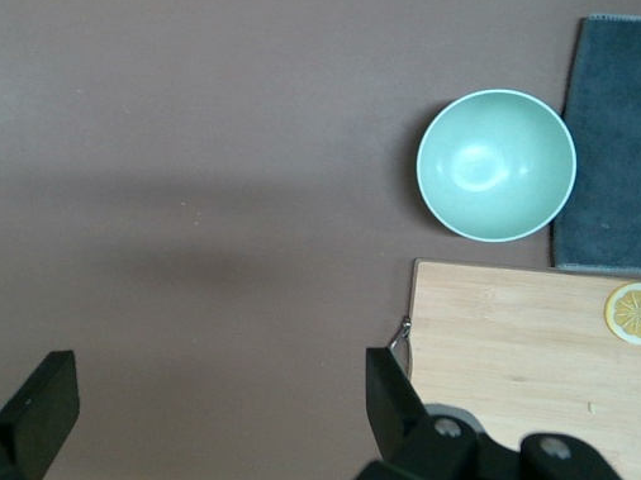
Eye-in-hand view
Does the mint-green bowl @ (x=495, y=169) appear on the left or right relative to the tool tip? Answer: Right, I think.
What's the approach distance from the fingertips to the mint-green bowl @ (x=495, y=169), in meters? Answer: Roughly 0.302 m.
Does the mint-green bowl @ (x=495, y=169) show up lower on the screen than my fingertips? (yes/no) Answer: No.
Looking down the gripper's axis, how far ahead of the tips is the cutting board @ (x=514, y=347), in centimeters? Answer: 28.9 cm forward.
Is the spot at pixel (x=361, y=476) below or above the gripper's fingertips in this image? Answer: The spot at pixel (x=361, y=476) appears below the gripper's fingertips in the image.
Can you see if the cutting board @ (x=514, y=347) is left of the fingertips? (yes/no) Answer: no
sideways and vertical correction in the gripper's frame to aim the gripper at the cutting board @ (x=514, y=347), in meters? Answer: It's 0.265 m right and 0.139 m down.
